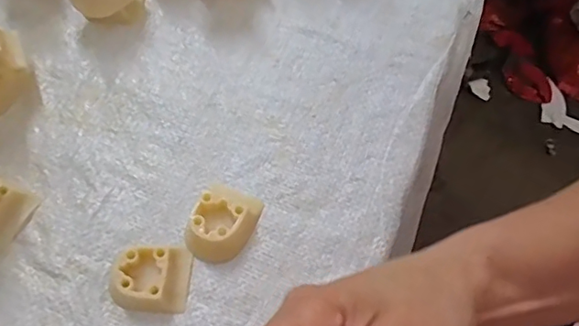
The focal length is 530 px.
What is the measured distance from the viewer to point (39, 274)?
0.31 m

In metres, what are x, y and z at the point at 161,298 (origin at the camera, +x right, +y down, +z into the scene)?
(-0.071, 0.076, 0.298)

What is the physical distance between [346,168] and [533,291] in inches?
5.45

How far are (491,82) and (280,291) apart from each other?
1031mm

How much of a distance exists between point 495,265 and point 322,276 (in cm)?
10.9

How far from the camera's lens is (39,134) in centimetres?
35.8

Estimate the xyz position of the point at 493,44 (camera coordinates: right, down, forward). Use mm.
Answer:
(486, -283, 1275)

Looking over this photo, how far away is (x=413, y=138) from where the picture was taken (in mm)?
351

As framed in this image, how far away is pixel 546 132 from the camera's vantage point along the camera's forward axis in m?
1.17

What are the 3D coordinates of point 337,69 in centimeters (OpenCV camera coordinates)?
(3.4, -6.6, 37.6)

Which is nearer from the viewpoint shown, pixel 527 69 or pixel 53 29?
pixel 53 29

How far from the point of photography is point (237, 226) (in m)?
0.31

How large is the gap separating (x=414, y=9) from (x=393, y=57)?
0.156 feet

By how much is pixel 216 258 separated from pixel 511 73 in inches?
42.93

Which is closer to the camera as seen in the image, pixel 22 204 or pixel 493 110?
pixel 22 204

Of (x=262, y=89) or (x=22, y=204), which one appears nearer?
(x=22, y=204)

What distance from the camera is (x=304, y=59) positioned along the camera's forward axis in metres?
0.38

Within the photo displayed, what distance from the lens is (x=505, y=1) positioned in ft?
4.05

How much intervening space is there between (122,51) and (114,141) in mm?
74

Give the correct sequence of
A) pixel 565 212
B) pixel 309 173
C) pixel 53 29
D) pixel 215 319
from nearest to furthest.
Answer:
pixel 565 212, pixel 215 319, pixel 309 173, pixel 53 29

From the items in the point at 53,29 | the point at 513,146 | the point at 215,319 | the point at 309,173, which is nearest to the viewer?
the point at 215,319

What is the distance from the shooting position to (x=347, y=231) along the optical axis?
1.063 ft

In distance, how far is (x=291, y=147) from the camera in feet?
1.15
